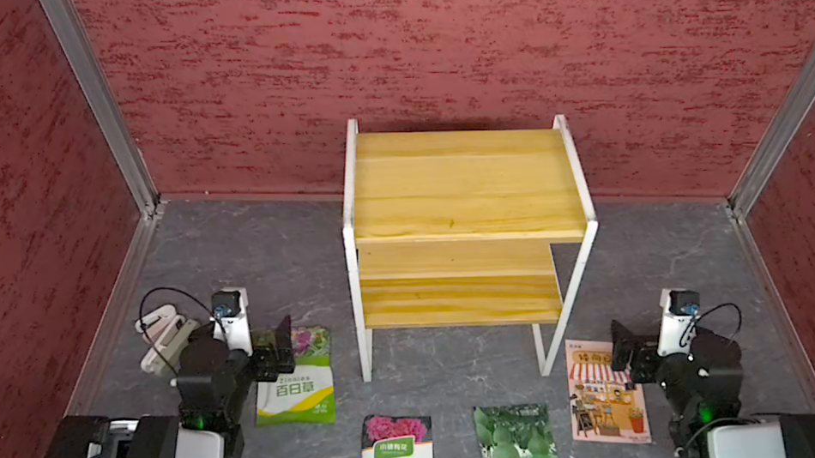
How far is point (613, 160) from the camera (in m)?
1.205
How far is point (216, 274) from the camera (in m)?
1.119
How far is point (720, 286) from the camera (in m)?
1.122
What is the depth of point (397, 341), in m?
1.026
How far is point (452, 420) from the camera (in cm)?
93.9
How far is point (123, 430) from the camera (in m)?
0.534
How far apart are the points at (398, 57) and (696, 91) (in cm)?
51.4
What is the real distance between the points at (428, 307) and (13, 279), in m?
0.578
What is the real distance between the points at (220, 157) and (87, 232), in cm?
27.4
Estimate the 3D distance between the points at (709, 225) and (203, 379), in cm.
97.0
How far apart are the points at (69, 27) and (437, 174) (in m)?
0.636
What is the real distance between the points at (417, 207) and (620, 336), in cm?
35.2
